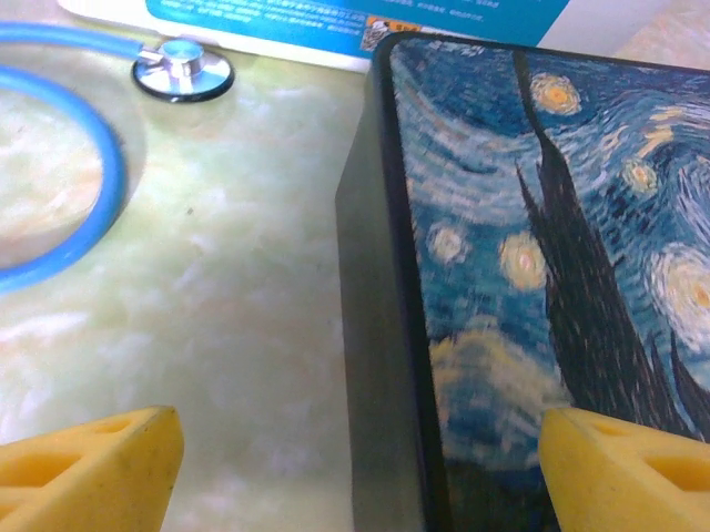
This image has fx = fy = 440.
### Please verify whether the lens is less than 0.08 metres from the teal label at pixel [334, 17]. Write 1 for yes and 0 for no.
0

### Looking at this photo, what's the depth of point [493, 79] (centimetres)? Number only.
13.6

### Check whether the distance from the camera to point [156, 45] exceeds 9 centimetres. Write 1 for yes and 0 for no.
1

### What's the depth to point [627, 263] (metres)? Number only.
0.120

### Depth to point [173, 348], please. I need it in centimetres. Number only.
16.8

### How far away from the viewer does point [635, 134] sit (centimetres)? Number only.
14.0

